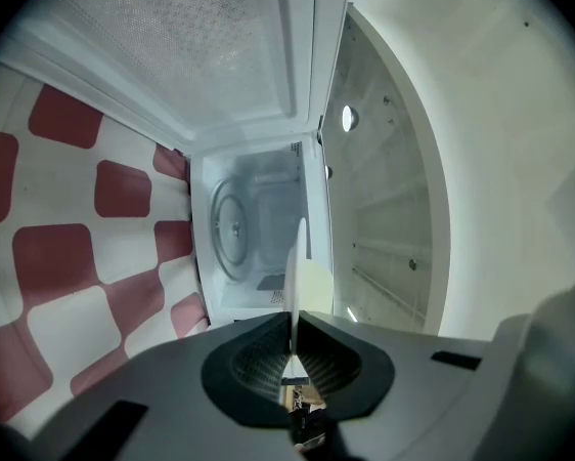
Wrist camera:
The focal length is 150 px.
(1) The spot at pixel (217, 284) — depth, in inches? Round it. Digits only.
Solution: 10
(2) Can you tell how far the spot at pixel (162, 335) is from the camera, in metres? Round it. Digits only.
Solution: 0.16
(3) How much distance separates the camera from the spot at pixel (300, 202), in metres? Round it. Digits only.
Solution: 0.49
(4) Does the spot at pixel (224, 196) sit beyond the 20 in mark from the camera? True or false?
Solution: False.
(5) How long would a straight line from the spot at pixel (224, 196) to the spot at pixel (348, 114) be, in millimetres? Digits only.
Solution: 3390
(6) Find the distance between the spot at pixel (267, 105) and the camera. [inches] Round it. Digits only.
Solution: 6
